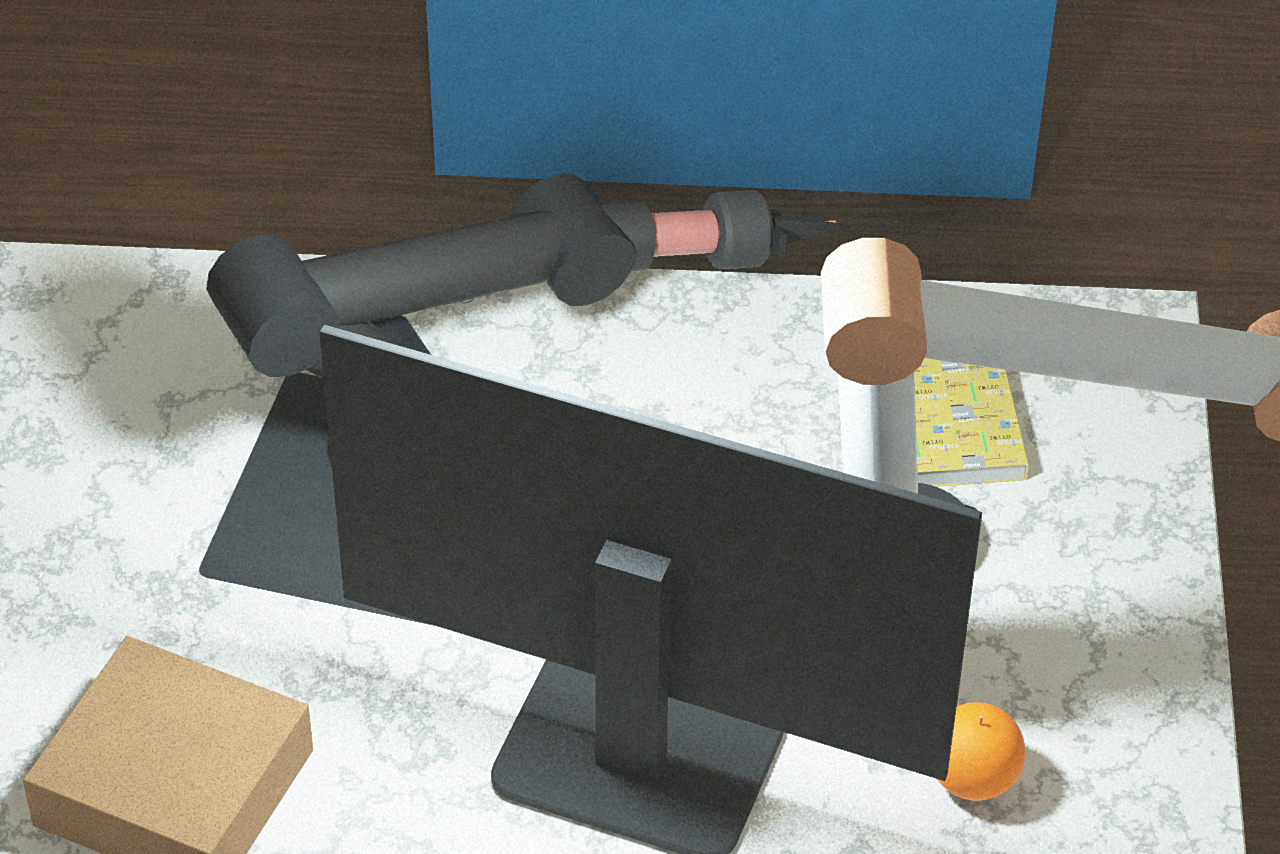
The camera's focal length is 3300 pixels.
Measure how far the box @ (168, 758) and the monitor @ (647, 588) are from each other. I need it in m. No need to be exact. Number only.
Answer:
0.4
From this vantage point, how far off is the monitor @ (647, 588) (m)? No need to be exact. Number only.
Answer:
2.6
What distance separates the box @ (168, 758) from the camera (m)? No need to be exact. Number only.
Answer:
2.7
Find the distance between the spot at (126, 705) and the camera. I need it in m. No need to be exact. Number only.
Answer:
2.8
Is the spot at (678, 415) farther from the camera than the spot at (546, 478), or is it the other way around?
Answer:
spot at (678, 415)
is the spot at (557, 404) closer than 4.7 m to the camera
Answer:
Yes
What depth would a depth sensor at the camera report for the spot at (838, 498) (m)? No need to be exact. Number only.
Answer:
2.5
